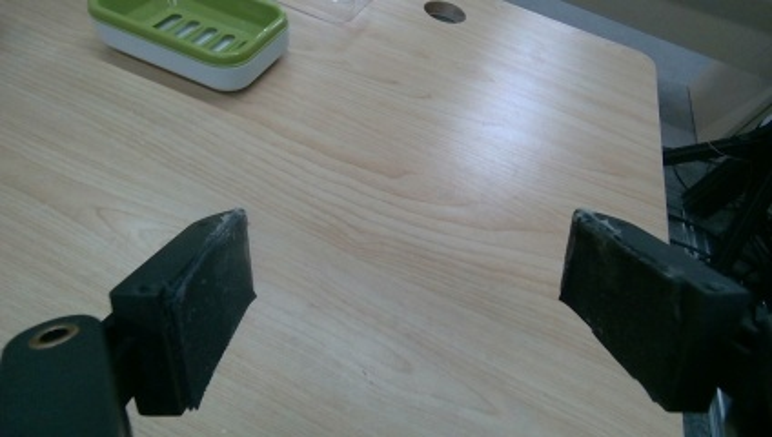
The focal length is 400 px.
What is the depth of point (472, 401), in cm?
20.5
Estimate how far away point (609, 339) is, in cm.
8.5
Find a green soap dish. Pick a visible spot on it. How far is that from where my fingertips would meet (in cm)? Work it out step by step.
Where the fingertips would meet: at (416, 248), depth ≈ 11.2 cm
Green soap dish: at (197, 51), depth ≈ 27.9 cm
Forward = object depth − fingertip depth = 27.9 − 11.2 = 16.7 cm
Right of the fingertips ≈ -14.2 cm
Down from the fingertips ≈ -12.7 cm
Total distance = √(forward² + right² + down²) = √(16.7² + (-14.2)² + (-12.7)²) = 25.3 cm
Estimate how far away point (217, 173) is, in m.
0.262
